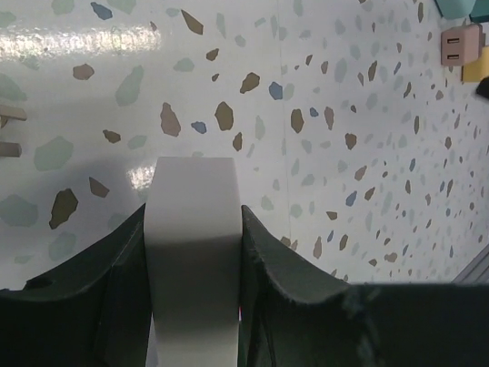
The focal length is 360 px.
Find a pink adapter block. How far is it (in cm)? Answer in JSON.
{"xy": [462, 43], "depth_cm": 39.1}
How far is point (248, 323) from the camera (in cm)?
9.7
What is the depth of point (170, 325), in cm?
12.1
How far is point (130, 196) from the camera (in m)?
0.199
